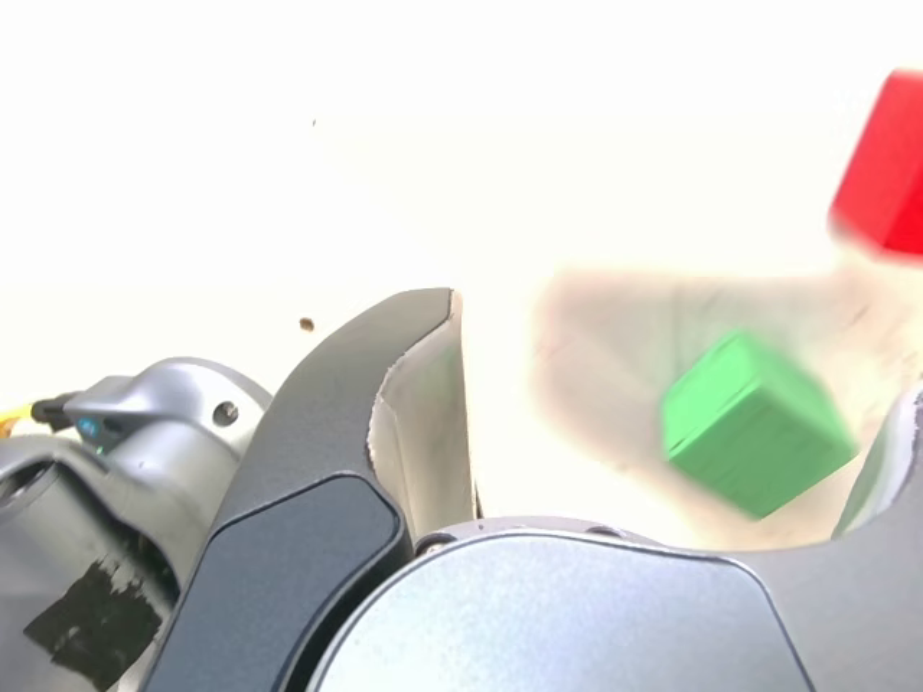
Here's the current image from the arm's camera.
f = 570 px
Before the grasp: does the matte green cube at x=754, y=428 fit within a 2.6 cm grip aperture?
No
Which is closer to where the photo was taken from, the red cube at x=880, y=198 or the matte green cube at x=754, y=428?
red cube
